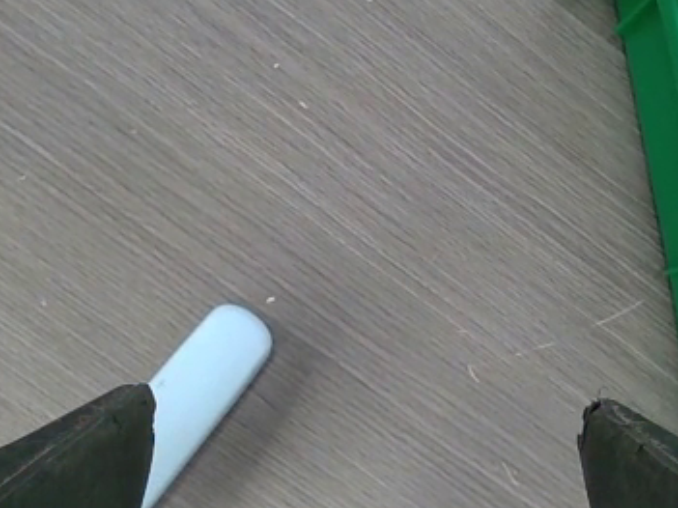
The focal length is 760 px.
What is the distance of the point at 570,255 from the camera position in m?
0.36

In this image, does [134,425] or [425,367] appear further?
[425,367]

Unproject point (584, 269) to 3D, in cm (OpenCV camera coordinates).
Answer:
(11.8, 0.8, 35.7)

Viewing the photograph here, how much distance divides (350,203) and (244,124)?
5.8cm

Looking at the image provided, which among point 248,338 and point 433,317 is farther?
point 433,317

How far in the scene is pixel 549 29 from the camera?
0.38 metres

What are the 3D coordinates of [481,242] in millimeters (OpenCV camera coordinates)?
(67, -5, 351)

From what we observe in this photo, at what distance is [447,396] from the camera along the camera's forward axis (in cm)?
33.1

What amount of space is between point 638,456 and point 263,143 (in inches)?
10.10

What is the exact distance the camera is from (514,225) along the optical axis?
1.168 ft

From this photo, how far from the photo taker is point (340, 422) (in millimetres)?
320

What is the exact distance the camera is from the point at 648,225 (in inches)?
14.52

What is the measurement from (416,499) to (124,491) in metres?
0.21

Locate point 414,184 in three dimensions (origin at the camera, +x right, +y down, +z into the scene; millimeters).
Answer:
(35, -32, 352)

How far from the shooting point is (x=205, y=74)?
34.6 cm

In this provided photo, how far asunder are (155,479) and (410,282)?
0.14 metres

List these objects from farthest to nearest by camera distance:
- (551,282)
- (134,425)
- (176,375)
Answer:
(551,282) → (176,375) → (134,425)

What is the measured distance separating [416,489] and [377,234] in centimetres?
11.4

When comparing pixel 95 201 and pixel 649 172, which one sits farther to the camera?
pixel 649 172

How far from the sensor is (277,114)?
348 millimetres

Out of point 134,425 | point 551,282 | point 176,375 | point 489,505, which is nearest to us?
point 134,425

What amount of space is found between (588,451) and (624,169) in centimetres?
26.5

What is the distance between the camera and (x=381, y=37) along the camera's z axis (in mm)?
366
